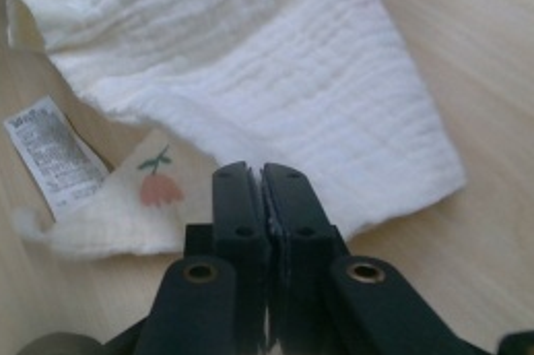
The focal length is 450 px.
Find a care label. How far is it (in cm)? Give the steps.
Pixel: (54, 155)
Endpoints: (29, 171), (80, 140)
Size in the image = √((80 - 29)² + (171 - 140)²) = 60 px
Actual size ≈ 2.8 cm
Depth = focal length · actual size / size in the image = 450 · 2.8 / 60 = 21.0 cm
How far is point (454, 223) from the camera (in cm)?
15.7
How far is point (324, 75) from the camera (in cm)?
16.6
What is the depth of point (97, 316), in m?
0.160
